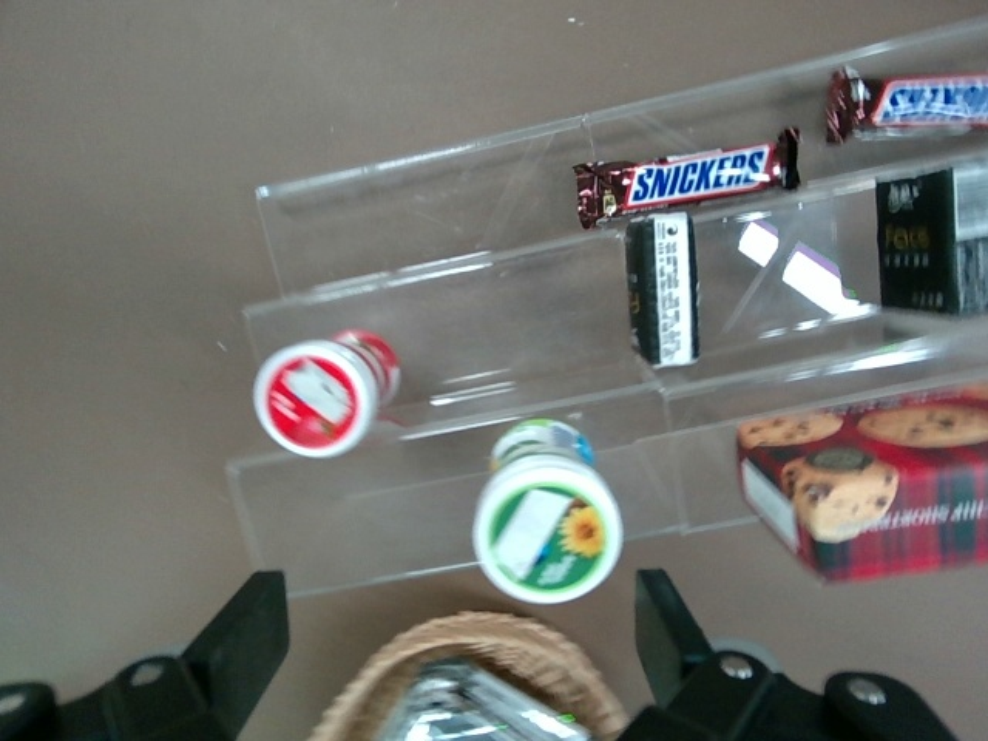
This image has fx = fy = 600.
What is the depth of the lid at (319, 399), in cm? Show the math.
Actual size ≈ 5.8 cm
Edges: (253, 399), (377, 399)
Size in pixels = 377 - 253 = 124 px
Depth = focal length · actual size / size in pixels = 600 · 5.8 / 124 = 28.1 cm
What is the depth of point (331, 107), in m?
0.420
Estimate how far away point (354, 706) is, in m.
0.435
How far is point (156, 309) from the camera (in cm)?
44.9
